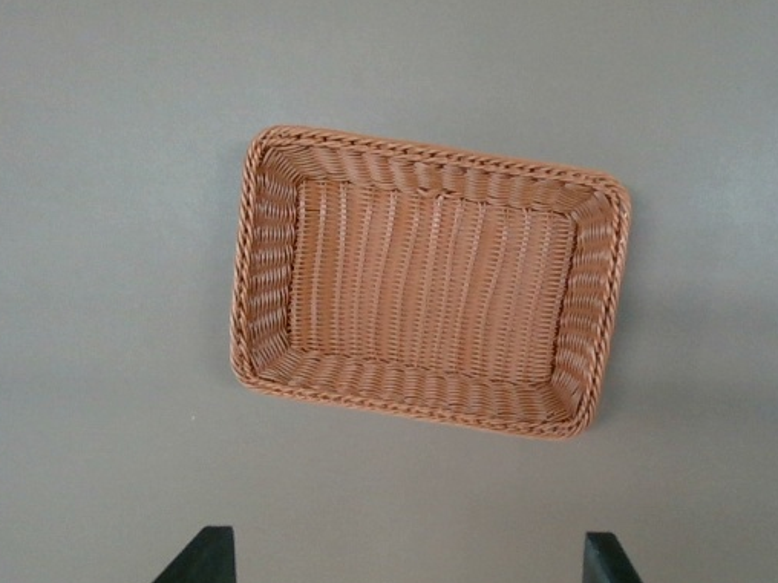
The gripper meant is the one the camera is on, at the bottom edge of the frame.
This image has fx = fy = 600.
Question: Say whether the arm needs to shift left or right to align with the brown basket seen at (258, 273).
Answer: left

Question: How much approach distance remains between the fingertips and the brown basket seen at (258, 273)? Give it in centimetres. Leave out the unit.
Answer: 40.0

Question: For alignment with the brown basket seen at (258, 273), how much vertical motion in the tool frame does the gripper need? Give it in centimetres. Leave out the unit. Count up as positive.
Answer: +9.0

